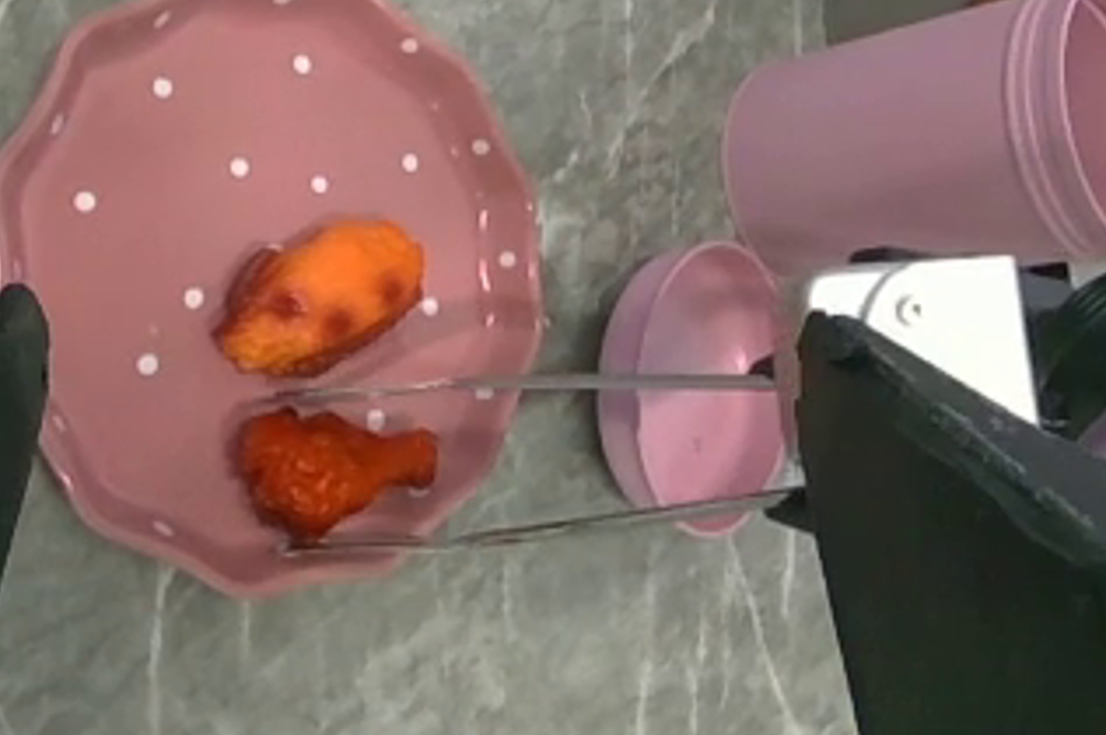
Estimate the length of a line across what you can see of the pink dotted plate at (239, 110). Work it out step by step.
Real span ≈ 19.1 cm
Edge pixels: (83, 517), (416, 28)
Apparent span = √((416 − 83)² + (517 − 28)²) = 592 px
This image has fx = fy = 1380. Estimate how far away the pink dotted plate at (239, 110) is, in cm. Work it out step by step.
Depth = focal length × real span / apparent span = 1380 × 19.1 / 592 = 44.5 cm
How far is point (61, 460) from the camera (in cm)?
37.9
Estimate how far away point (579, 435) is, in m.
0.518
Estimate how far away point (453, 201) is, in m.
0.484
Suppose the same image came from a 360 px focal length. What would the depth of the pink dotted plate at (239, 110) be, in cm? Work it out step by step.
Depth = focal length × real span / apparent span = 360 × 19.1 / 592 = 11.6 cm
